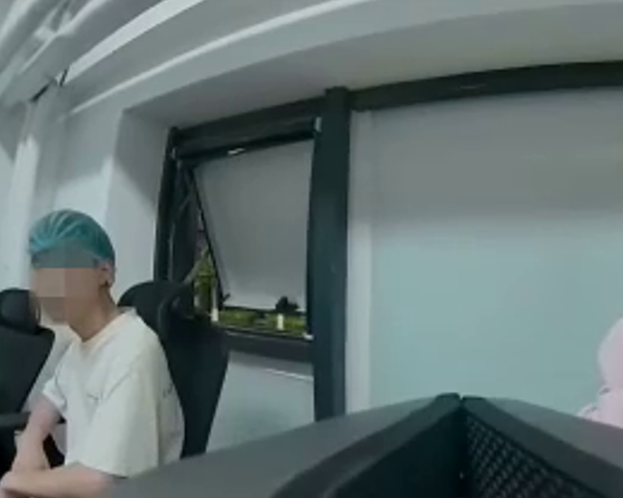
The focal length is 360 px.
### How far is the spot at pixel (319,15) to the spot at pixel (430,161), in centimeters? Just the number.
58.6

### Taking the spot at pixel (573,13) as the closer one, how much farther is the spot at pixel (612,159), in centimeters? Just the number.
18.7

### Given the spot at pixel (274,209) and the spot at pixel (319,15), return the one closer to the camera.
spot at pixel (319,15)

